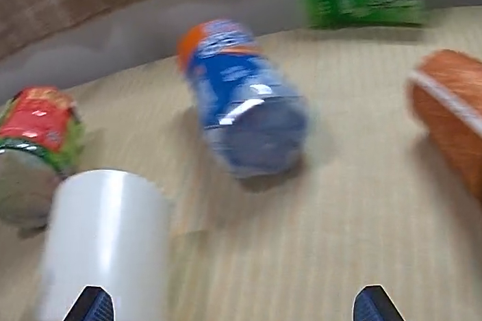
Measure the width of the blue bottle near 249,111 from the image. Roughly is fine.
Answer: 57 mm
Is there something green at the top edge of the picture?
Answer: Yes, part of a green item shows at the top edge.
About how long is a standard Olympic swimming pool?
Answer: A standard Olympic swimming pool is 50 metres long.
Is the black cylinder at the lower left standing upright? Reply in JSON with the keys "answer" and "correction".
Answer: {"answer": "yes", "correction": "the cylinder at the lower left is white, not black"}
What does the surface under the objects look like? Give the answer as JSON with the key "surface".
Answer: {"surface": "flat and light beige, with faint stripes"}
What is the distance between the camera and the blue bottle near 249,111? Roughly is fine.
Answer: 233 mm
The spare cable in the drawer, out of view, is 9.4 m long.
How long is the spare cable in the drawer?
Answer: 9.4 m
What's the camera depth reading for the cup near 105,254? Roughly is fine.
Answer: 189 mm
